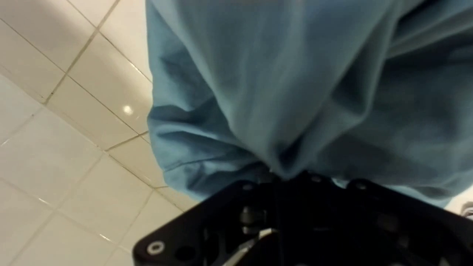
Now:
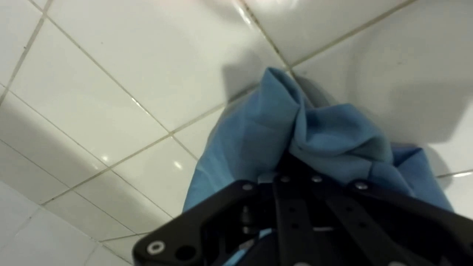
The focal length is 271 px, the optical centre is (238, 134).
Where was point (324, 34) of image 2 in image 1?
out of view
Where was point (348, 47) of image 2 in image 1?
out of view
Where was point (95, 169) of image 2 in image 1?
[85, 33]
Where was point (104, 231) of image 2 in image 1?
[107, 135]
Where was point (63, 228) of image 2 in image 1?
[67, 132]
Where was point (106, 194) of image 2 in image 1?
[101, 75]
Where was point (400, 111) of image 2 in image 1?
out of view
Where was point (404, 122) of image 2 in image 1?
out of view
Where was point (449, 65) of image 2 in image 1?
out of view
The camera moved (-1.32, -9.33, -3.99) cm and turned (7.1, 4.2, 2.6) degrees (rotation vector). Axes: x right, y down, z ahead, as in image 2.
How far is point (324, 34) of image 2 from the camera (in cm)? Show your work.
Match in image 1: out of view, so can't triangulate
Depth ≈ 13.1 cm
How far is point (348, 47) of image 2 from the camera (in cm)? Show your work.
Match in image 1: out of view, so can't triangulate
Depth ≈ 13.2 cm
